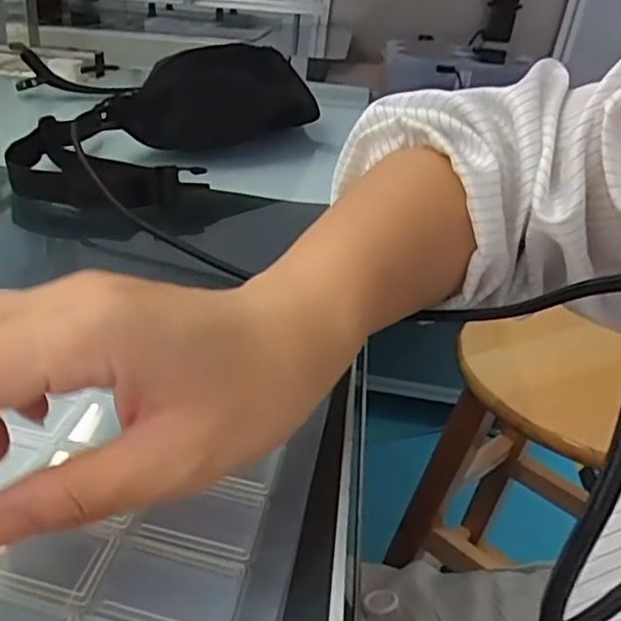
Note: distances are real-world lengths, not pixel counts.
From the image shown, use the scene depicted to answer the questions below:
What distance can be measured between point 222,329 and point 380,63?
5.740ft

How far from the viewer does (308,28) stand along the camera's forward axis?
1769 millimetres

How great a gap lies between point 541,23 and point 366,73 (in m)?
0.457

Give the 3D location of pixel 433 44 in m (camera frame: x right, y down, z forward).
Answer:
(0.315, -0.699, 1.769)

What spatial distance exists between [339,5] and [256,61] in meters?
1.250

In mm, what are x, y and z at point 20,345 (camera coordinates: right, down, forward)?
(-75, 9, 158)

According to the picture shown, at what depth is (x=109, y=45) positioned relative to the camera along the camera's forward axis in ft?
3.763

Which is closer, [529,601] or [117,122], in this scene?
[529,601]

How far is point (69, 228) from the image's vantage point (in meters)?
0.466

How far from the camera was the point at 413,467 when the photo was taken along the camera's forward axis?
0.786 meters

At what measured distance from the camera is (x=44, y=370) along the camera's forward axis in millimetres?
157

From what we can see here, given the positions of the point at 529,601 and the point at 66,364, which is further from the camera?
the point at 529,601

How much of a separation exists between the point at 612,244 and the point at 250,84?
41.7cm

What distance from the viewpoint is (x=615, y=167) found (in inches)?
11.36

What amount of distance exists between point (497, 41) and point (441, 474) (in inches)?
55.52

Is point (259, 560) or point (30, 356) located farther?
point (259, 560)

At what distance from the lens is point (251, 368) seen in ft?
0.615

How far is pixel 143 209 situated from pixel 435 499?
50.2cm

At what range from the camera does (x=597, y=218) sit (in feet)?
1.038

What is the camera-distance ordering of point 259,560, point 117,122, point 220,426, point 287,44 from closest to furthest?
point 220,426 → point 259,560 → point 117,122 → point 287,44

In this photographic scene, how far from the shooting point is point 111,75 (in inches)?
39.38

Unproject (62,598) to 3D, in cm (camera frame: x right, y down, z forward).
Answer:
(-7.3, 8.5, 18.1)

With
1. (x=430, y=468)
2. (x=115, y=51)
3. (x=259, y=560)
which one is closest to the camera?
(x=259, y=560)
